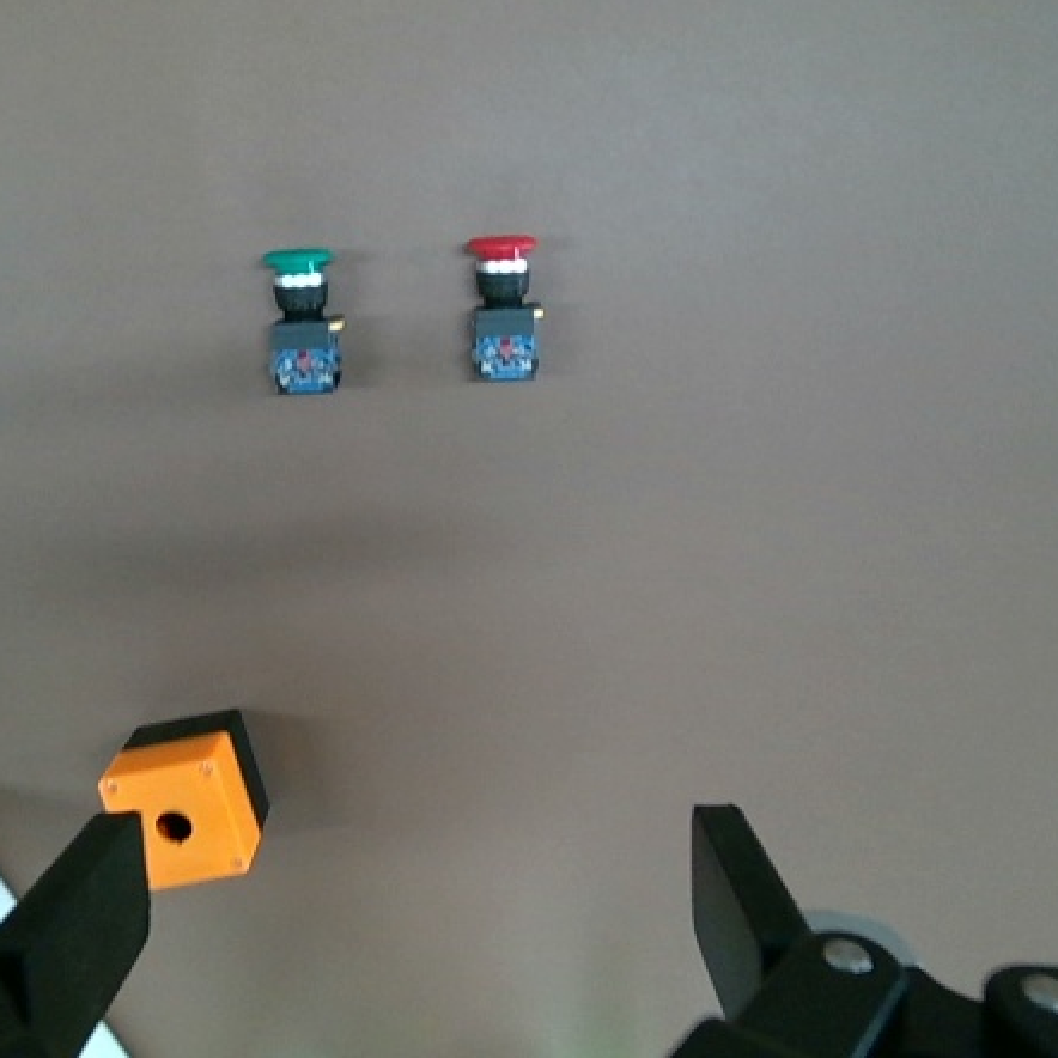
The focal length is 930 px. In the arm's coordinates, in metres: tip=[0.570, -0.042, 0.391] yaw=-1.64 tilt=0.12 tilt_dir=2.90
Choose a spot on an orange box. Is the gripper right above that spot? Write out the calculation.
Orange box: pixel (185, 771)
Spot straight below the gripper: (470, 431)
Error right in the picture ≈ -0.170 m
Error up in the picture ≈ -0.191 m
Picture right, in the arm's axes = (cos(yaw), sin(yaw)) = (cos(-1.64), sin(-1.64)) = (-0.069, -0.998)
Picture up, in the arm's axes = (-sin(yaw), cos(yaw)) = (0.998, -0.069)
Move = error right × picture right + error up × picture up = -0.170 × (-0.069, -0.998) + (-0.191) × (0.998, -0.069) = (-0.179, 0.183) m
Goal = tip + move = (0.570, -0.042) + (-0.179, 0.183) = (0.391, 0.141) m
Distance to move = √((-0.179)² + 0.183²) = 0.256 m
Lined up (within 0.02 m)? 0.256 ≥ 0.02, so no
